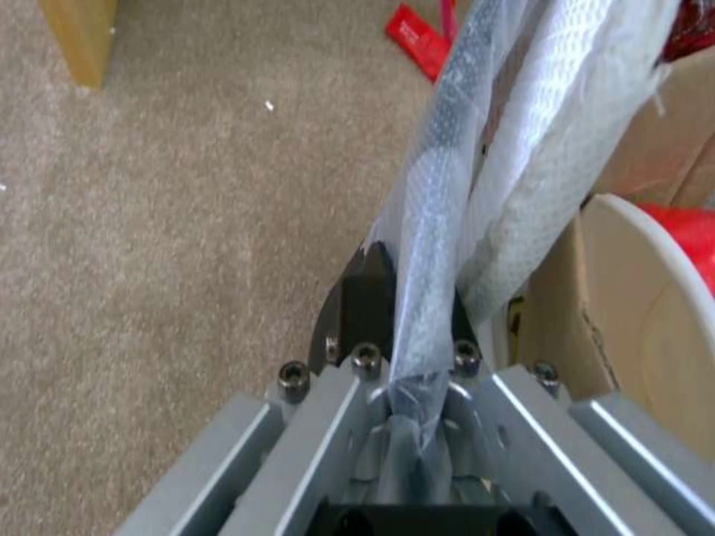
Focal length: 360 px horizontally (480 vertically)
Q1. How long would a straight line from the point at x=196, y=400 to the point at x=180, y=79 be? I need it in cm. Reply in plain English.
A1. The vector from the point at x=196, y=400 to the point at x=180, y=79 has a length of 29cm.

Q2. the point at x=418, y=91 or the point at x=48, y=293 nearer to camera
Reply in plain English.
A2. Between the point at x=48, y=293 and the point at x=418, y=91, the nearer to the camera turns out to be the point at x=48, y=293.

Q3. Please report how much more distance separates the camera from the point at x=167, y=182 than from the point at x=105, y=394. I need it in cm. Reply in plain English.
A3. The depth gap between the point at x=105, y=394 and the farther point at x=167, y=182 is 8cm.

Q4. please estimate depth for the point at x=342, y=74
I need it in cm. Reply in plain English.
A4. From the lens, the point at x=342, y=74 is about 49cm away.

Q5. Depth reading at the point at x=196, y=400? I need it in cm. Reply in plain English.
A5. The point at x=196, y=400 is at a depth of 32cm.

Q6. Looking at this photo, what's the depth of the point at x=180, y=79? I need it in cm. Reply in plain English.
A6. The point at x=180, y=79 has a depth from the camera of 43cm.

